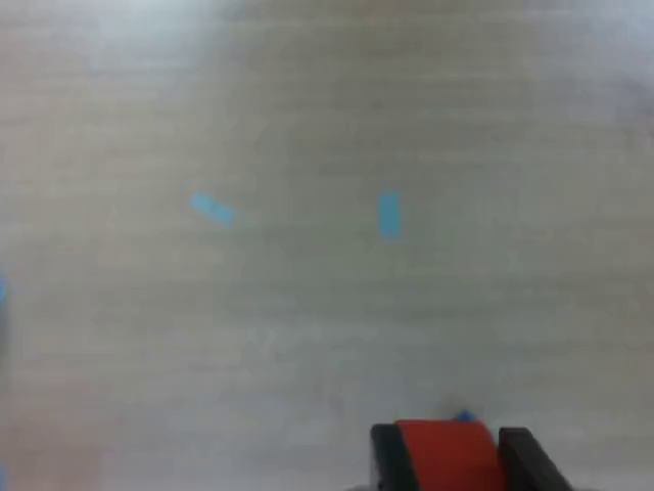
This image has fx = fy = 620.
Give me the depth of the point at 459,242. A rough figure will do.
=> 0.33 m
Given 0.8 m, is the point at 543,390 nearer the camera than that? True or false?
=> true
